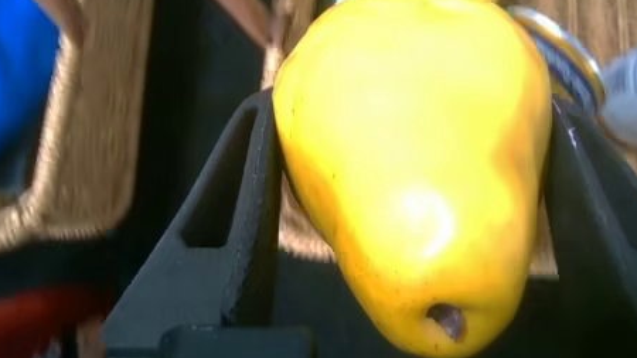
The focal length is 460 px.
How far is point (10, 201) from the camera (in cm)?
22.6
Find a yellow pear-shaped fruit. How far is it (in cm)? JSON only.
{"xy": [414, 88], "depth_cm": 8.9}
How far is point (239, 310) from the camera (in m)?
0.077
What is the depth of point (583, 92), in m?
0.185
